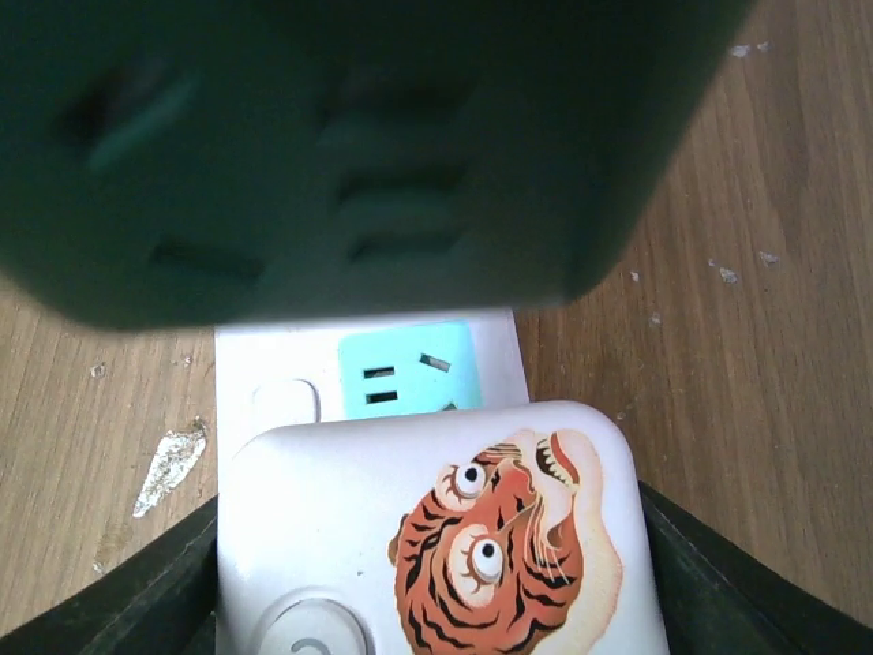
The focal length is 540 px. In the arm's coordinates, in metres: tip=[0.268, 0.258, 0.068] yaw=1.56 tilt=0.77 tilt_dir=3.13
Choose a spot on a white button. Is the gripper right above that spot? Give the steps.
White button: pixel (317, 627)
Going straight down, the gripper lands at: (441, 513)
Error right in the image ≈ -0.015 m
Error up in the image ≈ -0.012 m
Image right, in the arm's axes = (cos(yaw), sin(yaw)) = (cos(1.56), sin(1.56)) = (0.011, 1.000)
Image up, in the arm's axes = (-sin(yaw), cos(yaw)) = (-1.000, 0.011)
Move = error right × image right + error up × image up = -0.015 × (0.011, 1.000) + (-0.012) × (-1.000, 0.011) = (0.012, -0.015) m
Goal = tip + move = (0.268, 0.258) + (0.012, -0.015) = (0.280, 0.243) m
Length of the move = √(0.012² + (-0.015)²) = 0.019 m
Lined up (within 0.02 m)? 0.019 < 0.02, so yes
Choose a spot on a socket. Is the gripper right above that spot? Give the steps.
Socket: pixel (401, 371)
Going straight down, the gripper lands at: (441, 513)
Error right in the image ≈ -0.010 m
Error up in the image ≈ 0.032 m
Image right, in the arm's axes = (cos(yaw), sin(yaw)) = (cos(1.56), sin(1.56)) = (0.011, 1.000)
Image up, in the arm's axes = (-sin(yaw), cos(yaw)) = (-1.000, 0.011)
Move = error right × image right + error up × image up = -0.010 × (0.011, 1.000) + 0.032 × (-1.000, 0.011) = (-0.032, -0.010) m
Goal = tip + move = (0.268, 0.258) + (-0.032, -0.010) = (0.236, 0.248) m
Length of the move = √((-0.032)² + (-0.010)²) = 0.034 m
Lined up (within 0.02 m)? 0.034 ≥ 0.02, so no
